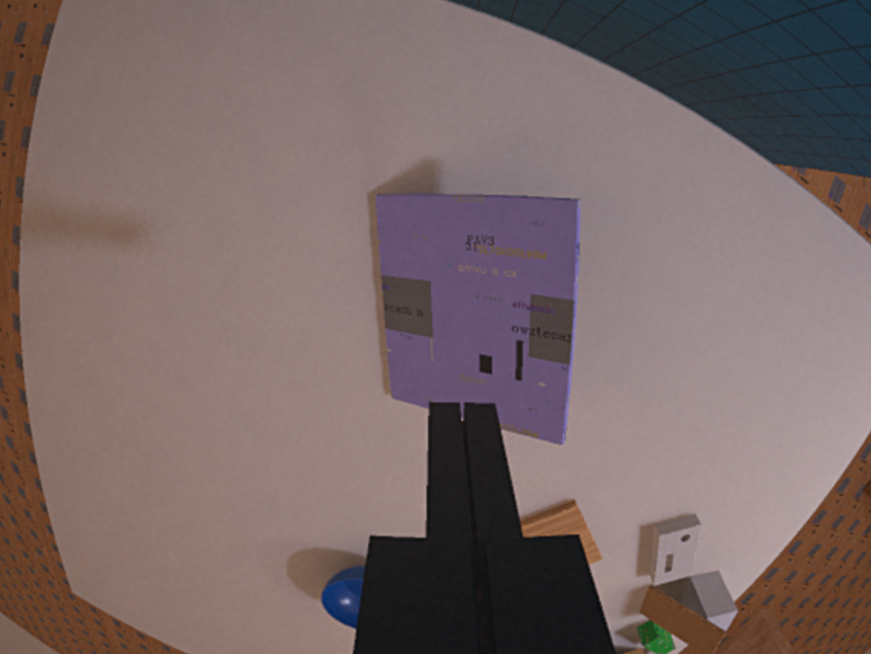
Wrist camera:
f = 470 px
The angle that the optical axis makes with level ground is 69 deg.
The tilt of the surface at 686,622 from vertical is 38 deg.
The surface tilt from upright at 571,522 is 90 deg.
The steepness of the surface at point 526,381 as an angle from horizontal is 29 deg.
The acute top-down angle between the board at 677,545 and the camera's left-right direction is 77 deg.
